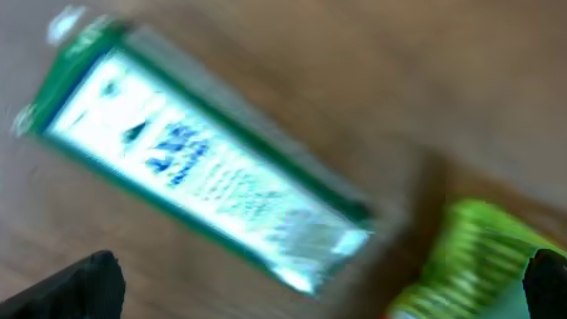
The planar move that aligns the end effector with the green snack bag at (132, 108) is 4.9 cm left and 3.2 cm up.
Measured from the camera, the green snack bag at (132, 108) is 10.3 cm away.
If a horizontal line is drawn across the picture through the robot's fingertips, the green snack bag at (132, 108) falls above it.
